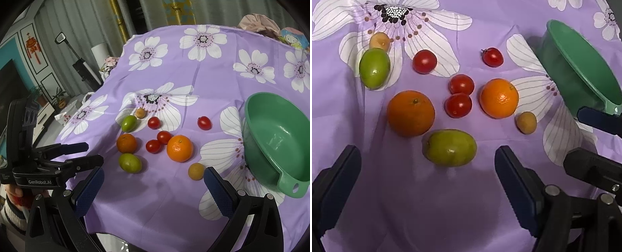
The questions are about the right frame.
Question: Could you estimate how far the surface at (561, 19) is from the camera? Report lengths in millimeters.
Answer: Close to 662 millimeters.

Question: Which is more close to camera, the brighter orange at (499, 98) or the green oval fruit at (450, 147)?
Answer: It's the green oval fruit.

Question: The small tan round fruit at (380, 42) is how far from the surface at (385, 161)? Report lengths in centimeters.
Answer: approx 13.6 centimeters

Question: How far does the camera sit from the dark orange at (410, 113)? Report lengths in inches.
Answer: It's roughly 6.6 inches from the lens.

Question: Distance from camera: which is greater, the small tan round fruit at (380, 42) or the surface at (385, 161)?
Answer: The small tan round fruit at (380, 42) is further.

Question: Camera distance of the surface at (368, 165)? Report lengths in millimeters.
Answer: It's roughly 155 millimeters from the lens.

